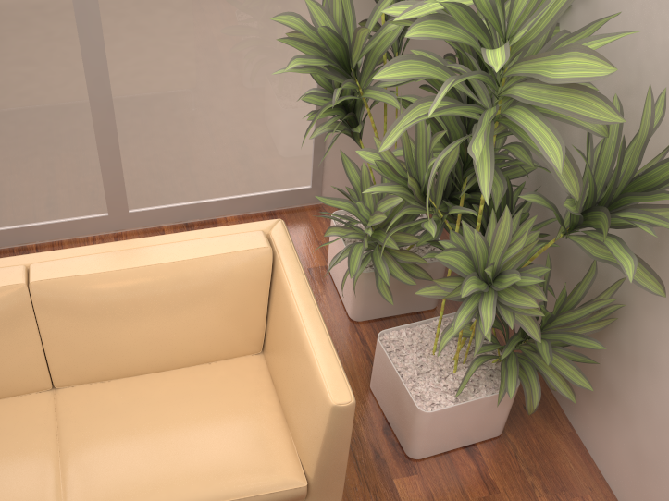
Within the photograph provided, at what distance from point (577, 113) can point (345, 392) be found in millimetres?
975

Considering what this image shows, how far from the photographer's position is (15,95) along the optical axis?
340cm

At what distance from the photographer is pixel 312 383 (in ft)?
8.03

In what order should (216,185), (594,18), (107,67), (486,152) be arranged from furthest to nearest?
1. (216,185)
2. (107,67)
3. (594,18)
4. (486,152)

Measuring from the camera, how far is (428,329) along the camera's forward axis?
3.26m

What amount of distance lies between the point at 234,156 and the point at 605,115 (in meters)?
2.27

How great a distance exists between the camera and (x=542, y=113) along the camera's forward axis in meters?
2.12

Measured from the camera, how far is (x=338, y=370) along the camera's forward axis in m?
2.41

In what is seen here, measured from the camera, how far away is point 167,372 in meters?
2.85

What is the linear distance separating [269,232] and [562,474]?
1459 millimetres

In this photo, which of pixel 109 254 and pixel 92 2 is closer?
pixel 109 254

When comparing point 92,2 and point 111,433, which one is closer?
point 111,433

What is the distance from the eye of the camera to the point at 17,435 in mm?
2596

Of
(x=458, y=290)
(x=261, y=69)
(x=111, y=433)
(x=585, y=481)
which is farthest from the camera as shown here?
(x=261, y=69)

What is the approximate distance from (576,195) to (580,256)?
38.5 inches

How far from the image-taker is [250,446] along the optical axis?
2.62 m

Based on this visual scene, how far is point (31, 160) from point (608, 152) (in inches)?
97.1

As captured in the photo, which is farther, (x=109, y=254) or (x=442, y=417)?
(x=442, y=417)

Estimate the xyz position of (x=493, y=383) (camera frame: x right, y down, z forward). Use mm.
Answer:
(596, 500, 3077)

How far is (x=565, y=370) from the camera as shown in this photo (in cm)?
283

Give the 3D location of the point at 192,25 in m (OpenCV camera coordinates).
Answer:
(-0.59, -0.93, 3.44)

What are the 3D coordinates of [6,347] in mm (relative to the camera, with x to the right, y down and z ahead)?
(-1075, 315, 2605)

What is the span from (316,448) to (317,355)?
295 mm
